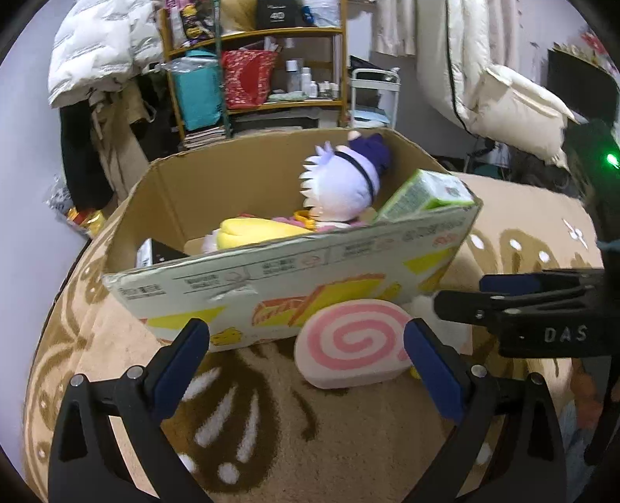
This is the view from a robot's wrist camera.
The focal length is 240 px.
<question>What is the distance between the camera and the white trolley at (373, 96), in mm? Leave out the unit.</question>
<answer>971</answer>
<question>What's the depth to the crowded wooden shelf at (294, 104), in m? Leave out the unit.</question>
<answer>0.817</answer>
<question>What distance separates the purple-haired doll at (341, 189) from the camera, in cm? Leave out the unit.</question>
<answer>19.1</answer>
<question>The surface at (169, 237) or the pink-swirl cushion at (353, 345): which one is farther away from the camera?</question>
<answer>surface at (169, 237)</answer>
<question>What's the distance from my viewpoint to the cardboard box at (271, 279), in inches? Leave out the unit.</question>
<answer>4.8</answer>
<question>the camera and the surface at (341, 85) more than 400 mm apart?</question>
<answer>Yes.</answer>
